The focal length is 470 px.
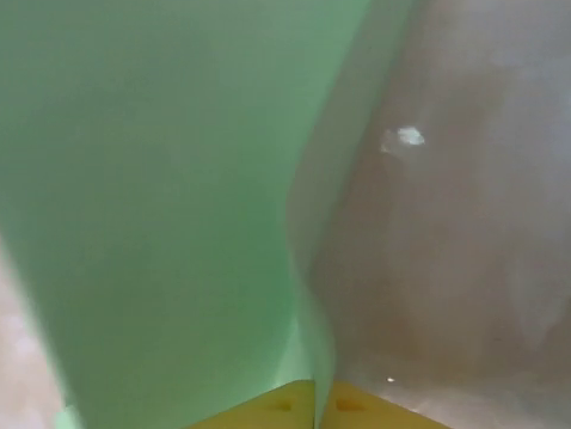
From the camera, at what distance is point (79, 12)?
0.114 m

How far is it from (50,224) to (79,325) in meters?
0.029

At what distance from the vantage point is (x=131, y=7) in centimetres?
10.8

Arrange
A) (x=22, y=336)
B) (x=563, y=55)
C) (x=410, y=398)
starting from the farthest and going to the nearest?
1. (x=22, y=336)
2. (x=410, y=398)
3. (x=563, y=55)

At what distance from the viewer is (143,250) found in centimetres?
12.0

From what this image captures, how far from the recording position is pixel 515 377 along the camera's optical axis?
91mm

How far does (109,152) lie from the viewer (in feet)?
0.387

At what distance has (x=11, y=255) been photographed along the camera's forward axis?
0.138 metres

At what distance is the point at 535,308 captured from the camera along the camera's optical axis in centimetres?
8.7

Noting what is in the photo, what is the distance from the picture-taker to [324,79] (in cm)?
9.3

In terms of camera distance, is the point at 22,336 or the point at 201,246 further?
the point at 22,336

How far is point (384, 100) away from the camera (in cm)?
9.1

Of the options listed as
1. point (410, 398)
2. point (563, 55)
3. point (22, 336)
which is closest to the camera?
point (563, 55)

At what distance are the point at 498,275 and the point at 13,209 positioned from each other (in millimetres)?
125

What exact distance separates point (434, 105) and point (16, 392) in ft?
0.490

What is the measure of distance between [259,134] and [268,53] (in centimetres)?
1.7

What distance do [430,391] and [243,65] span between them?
0.080 meters

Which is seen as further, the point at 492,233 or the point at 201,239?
the point at 201,239

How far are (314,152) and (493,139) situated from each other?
0.035 metres

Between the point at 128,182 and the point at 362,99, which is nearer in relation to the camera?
the point at 362,99

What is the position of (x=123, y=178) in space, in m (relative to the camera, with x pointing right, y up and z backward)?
(-0.040, 0.009, -0.118)

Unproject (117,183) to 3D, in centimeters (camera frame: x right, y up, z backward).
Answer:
(-4.1, 0.8, -11.9)

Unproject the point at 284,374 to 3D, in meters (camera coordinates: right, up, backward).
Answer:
(0.000, -0.038, -0.111)
